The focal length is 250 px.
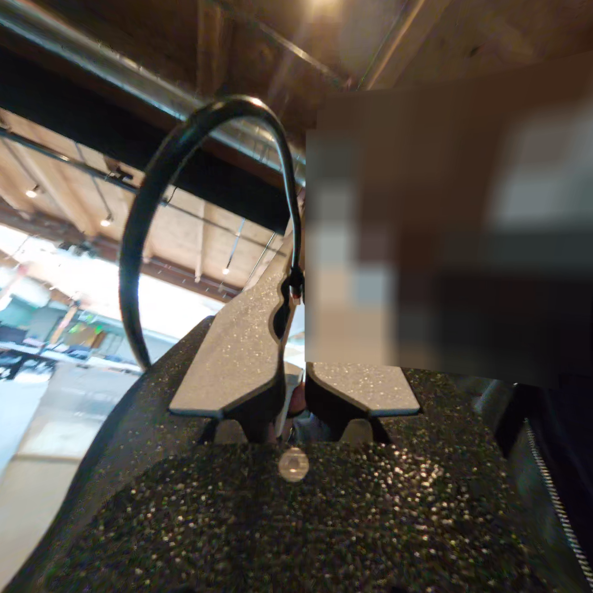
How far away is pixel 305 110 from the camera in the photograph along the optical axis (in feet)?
7.76

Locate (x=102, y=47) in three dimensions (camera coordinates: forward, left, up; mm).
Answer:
(1669, 1304, 1671)

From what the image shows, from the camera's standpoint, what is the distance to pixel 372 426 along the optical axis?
6.1cm

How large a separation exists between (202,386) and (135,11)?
3306mm

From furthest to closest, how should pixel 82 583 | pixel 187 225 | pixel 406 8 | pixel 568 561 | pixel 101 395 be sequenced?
pixel 187 225 > pixel 406 8 > pixel 101 395 > pixel 568 561 > pixel 82 583

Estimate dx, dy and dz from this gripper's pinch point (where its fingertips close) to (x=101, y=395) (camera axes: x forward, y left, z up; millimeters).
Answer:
(196, 265, -146)

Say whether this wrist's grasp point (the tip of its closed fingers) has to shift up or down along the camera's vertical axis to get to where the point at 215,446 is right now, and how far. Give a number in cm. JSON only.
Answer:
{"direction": "down", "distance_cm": 4.3}

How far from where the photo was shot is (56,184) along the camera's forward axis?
13.801 feet

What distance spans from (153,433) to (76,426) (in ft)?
1.28

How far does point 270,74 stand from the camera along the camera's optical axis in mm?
2179

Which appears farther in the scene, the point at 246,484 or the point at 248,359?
the point at 248,359

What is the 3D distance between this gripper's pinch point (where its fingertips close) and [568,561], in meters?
0.29

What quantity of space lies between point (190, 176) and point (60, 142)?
9.708 ft

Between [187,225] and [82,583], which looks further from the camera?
[187,225]

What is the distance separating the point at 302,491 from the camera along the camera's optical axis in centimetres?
4.5

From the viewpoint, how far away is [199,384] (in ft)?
0.23

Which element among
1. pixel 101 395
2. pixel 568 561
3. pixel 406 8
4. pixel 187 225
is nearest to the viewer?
pixel 568 561

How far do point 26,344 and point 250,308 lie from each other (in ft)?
20.87

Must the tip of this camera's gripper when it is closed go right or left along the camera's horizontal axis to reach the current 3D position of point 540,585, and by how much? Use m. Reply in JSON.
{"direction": "right", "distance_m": 0.037}

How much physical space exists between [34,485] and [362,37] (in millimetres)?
2737

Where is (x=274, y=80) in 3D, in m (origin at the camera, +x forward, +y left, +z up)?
(2.208, 0.193, 1.920)

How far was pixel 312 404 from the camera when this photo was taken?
0.07 metres

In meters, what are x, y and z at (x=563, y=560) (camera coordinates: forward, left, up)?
(0.184, -0.198, -0.195)

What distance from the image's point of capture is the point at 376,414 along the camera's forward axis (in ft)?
0.20

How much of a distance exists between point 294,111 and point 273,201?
85.3cm

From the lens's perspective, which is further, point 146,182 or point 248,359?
point 248,359

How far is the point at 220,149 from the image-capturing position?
7.788 ft
